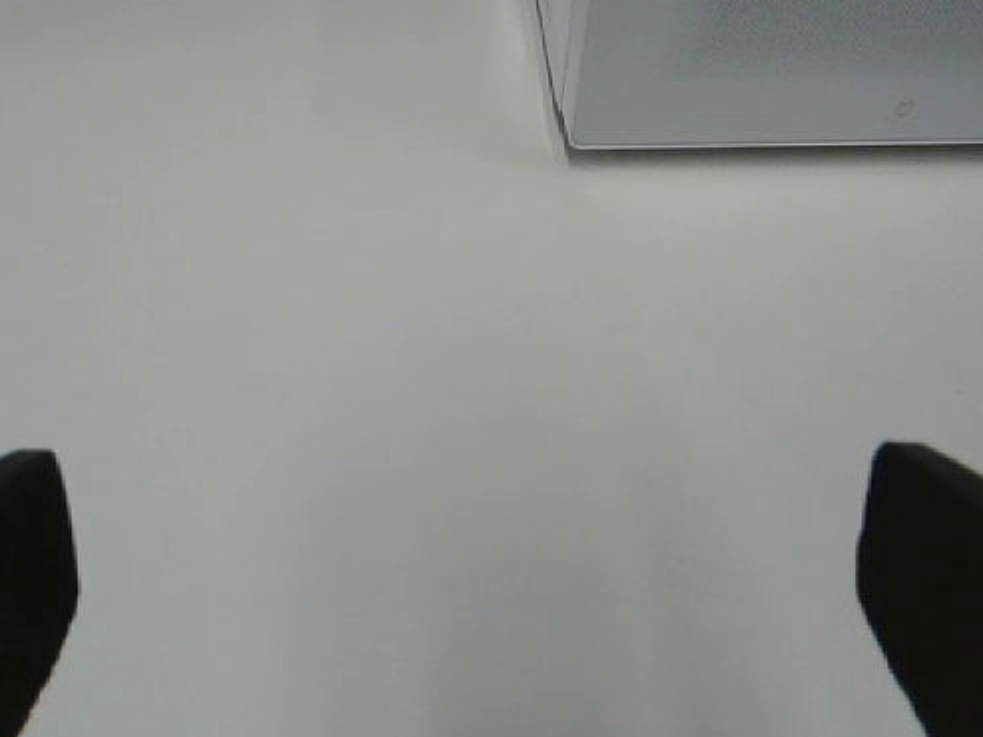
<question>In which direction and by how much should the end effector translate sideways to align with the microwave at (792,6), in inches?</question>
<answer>6.0 inches to the right</answer>
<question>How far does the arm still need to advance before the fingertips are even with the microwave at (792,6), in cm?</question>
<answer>36.1 centimeters</answer>
